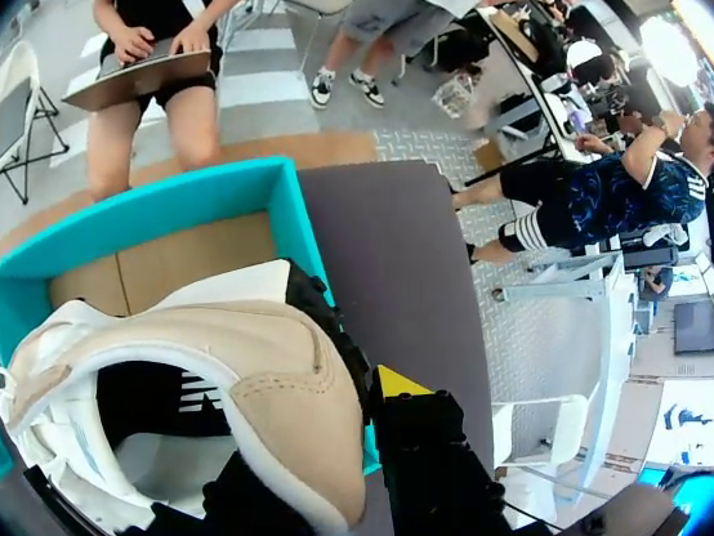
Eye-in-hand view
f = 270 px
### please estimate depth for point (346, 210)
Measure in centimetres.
38.1cm.

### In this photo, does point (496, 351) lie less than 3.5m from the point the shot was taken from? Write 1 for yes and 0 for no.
1

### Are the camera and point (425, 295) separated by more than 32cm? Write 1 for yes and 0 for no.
1

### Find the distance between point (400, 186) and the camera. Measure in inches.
16.7in.

